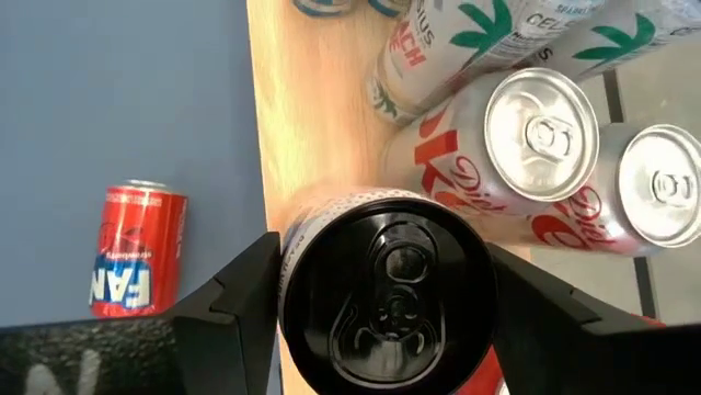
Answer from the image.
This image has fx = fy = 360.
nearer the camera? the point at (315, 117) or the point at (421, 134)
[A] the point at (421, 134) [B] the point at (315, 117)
[A]
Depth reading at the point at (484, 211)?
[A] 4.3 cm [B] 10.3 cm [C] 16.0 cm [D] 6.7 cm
[C]
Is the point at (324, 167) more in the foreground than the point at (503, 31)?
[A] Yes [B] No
[B]
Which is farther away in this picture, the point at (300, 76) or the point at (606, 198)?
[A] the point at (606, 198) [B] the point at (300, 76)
[B]
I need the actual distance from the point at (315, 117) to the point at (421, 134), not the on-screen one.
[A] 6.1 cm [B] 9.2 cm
[B]
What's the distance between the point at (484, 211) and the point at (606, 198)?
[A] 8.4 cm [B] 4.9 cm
[B]
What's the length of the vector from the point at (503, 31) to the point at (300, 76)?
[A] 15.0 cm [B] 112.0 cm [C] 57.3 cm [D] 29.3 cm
[A]
